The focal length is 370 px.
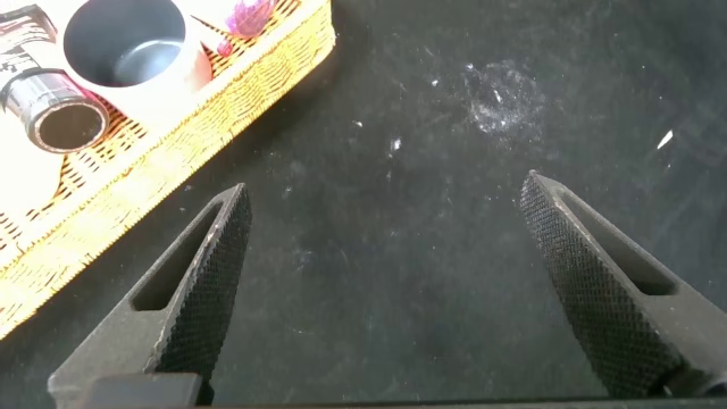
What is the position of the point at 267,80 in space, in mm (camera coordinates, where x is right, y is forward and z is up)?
(-67, 278, 93)

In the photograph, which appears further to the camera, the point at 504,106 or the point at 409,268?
the point at 504,106

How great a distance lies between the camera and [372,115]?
31.0 centimetres

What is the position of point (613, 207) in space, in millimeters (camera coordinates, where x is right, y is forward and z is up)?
(211, 298, -3)

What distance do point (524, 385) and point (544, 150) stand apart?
18.5 cm

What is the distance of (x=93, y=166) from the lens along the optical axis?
0.283 metres

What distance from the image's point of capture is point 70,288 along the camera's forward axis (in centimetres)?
26.8

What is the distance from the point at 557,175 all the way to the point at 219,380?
304 mm

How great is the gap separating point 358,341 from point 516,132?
0.214 m

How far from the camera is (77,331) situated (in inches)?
10.26

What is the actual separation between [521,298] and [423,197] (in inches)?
4.20

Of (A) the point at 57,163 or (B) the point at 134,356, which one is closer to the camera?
(B) the point at 134,356

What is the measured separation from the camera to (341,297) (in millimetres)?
273

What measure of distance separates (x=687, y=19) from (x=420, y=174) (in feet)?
0.999

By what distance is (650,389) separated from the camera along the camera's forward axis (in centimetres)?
7.0

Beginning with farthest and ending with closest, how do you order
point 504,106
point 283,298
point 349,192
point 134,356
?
point 504,106 → point 349,192 → point 283,298 → point 134,356

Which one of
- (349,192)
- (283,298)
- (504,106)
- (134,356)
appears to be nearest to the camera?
(134,356)

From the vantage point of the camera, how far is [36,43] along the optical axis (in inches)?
9.93

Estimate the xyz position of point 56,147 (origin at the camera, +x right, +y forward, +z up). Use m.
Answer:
(-0.198, 0.239, 0.037)

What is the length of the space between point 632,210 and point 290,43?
0.302 m

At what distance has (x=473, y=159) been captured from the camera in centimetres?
30.3

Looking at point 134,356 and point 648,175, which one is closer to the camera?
point 134,356

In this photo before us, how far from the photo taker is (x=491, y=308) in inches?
10.79
